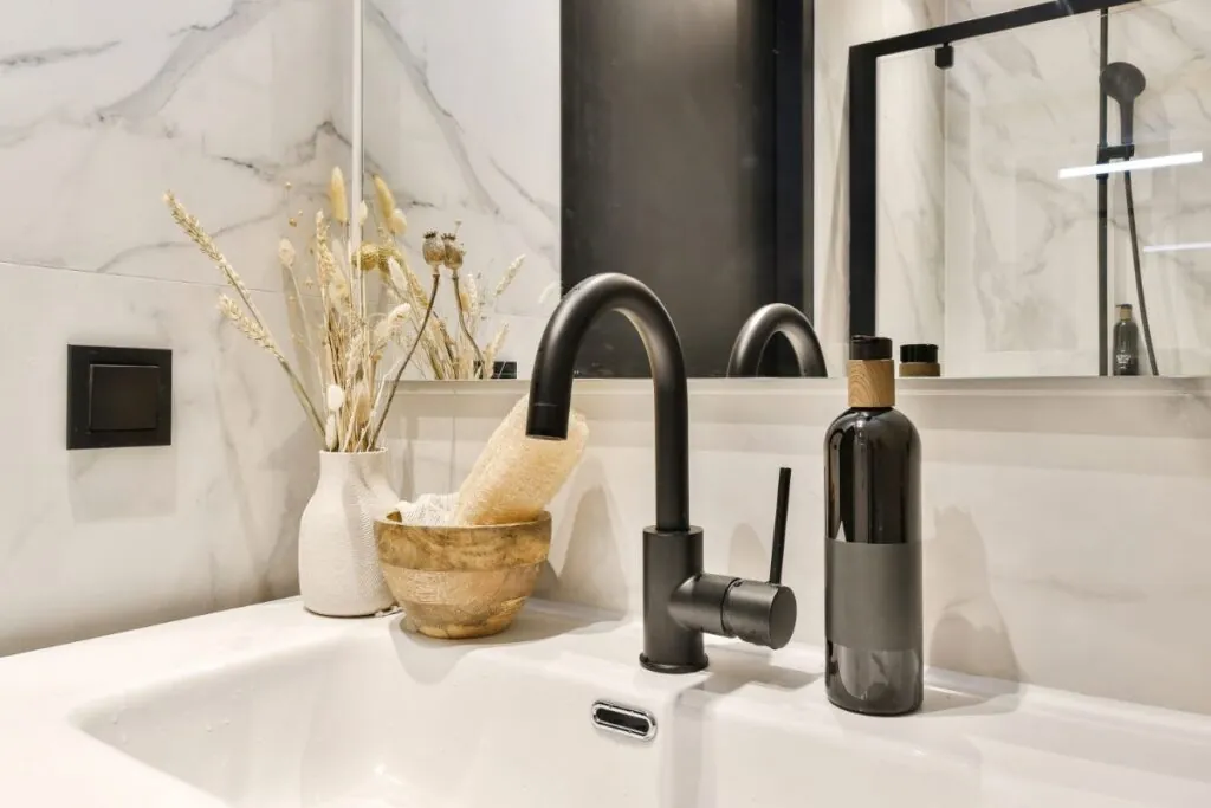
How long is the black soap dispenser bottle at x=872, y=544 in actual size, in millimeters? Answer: 231 mm.
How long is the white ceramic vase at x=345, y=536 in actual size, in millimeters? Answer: 135 mm.
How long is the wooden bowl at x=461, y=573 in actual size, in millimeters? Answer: 115 mm.
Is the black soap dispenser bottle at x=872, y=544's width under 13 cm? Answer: Yes.
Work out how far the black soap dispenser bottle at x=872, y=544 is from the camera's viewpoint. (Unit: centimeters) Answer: 72.6 cm.
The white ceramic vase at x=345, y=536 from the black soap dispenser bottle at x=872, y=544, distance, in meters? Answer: 0.447 m.
